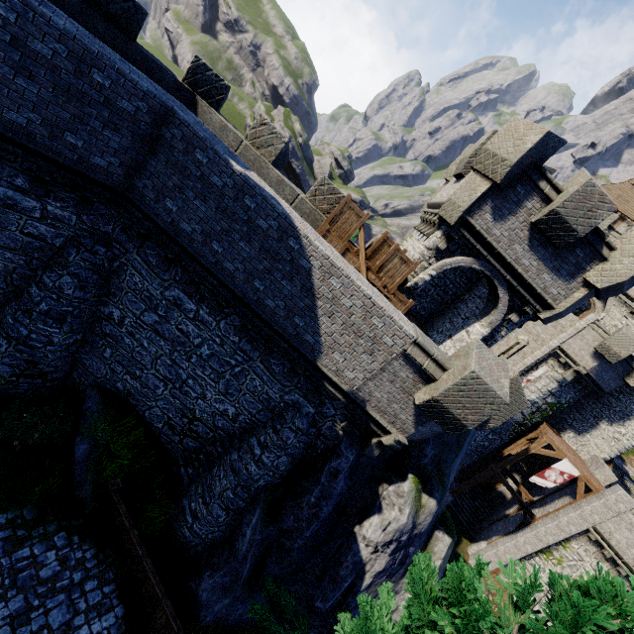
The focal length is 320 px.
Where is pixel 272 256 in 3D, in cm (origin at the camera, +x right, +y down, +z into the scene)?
(-115, -159, 830)

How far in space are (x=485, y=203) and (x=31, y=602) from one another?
17.0 meters

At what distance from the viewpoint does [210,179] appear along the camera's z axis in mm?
7934

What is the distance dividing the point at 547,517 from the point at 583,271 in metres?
18.8

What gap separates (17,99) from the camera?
21.1ft

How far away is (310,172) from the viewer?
6350 centimetres

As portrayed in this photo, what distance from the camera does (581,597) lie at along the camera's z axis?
5121 millimetres

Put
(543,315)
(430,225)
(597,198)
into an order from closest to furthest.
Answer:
(597,198), (543,315), (430,225)

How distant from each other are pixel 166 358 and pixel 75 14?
32.6 ft

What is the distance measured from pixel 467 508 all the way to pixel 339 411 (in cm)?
2377

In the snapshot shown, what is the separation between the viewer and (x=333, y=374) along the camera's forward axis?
914 centimetres

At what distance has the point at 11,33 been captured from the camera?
19.1 ft

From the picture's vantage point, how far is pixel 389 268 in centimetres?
1170

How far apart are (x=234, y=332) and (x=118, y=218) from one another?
15.3ft

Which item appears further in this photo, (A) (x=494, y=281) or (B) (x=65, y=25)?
(A) (x=494, y=281)

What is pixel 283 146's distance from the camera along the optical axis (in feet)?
37.2

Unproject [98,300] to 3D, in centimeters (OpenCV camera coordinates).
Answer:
(-705, -53, 1023)

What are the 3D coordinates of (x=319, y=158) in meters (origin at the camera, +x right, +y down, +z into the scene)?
(0.53, -33.77, 67.75)

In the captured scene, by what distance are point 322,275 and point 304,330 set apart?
1.64 metres

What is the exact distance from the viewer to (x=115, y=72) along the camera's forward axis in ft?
22.1

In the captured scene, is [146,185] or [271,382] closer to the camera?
[146,185]

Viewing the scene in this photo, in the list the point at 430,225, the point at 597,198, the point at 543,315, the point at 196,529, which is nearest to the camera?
the point at 597,198

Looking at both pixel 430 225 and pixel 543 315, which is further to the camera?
pixel 430 225
